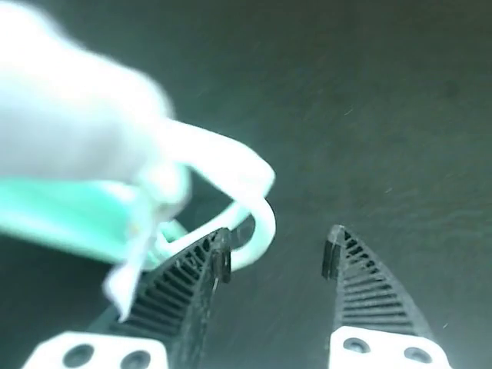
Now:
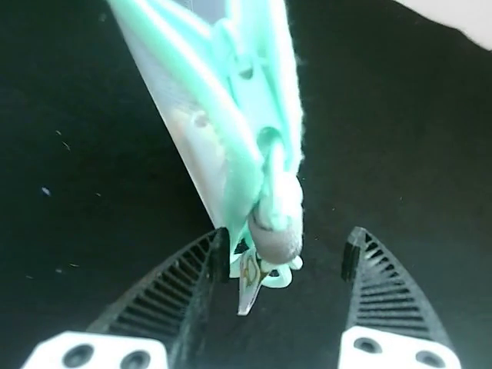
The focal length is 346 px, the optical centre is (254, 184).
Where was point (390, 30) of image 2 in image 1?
out of view
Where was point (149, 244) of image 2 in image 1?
[45, 294]
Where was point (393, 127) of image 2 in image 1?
[310, 23]
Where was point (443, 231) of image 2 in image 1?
[414, 123]
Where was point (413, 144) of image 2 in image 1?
[343, 34]
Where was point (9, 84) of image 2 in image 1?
out of view
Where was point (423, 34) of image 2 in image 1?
out of view
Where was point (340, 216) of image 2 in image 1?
[282, 158]
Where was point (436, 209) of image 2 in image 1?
[396, 101]
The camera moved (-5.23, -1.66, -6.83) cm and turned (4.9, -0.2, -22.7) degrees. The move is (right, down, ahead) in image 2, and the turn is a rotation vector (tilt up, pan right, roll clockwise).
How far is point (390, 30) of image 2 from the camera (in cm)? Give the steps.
In image 1: out of view, so can't triangulate
Depth by eye ≈ 38.0 cm
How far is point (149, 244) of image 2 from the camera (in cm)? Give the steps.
In image 1: (45, 294)
Lens distortion: small
Without the rotation = (45, 294) rotated by (-4.9, 0.2, 22.7) degrees = (10, 234)
Shift in x = 10 − 149 = -139 px
Pixels from centre = 10 − 254 = -244 px
Depth = (focal length × move right − pixels from centre × move ahead) ÷ shift = (346 × (-5.23) − (-244) × (-6.83)) ÷ (-139) = (-1809.58 − 1666.52) ÷ (-139) = -3476.1 ÷ (-139) = 25.0 cm
